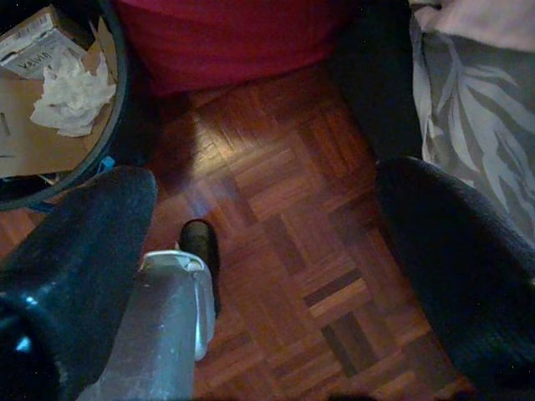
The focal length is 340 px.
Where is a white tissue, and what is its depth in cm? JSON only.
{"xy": [75, 95], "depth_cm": 45.7}
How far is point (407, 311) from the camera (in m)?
0.667
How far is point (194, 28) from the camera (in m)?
0.424
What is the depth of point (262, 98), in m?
0.625
